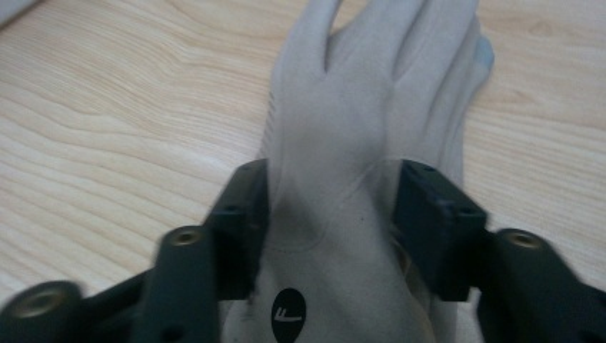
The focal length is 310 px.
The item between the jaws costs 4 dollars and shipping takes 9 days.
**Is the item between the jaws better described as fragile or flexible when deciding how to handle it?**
Flexible

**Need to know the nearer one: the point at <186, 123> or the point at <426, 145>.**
point at <426, 145>

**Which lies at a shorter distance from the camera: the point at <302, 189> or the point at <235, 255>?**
point at <235, 255>

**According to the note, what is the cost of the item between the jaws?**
4 dollars

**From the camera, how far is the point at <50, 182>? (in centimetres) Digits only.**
13.8

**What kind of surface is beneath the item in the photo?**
It is on a light surface with a wood-grain pattern.

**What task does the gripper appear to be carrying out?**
Grasping grey glove fabric

